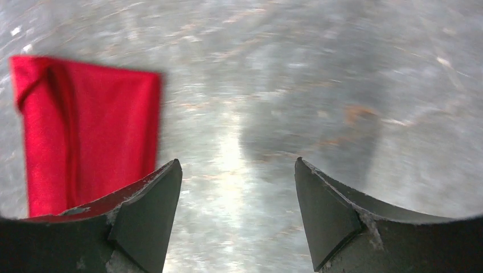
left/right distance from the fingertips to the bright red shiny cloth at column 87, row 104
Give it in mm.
Left 147 millimeters

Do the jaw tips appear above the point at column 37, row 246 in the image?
Yes

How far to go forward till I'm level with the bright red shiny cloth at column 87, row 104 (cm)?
9.4 centimeters

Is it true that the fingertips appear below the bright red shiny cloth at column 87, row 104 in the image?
Yes

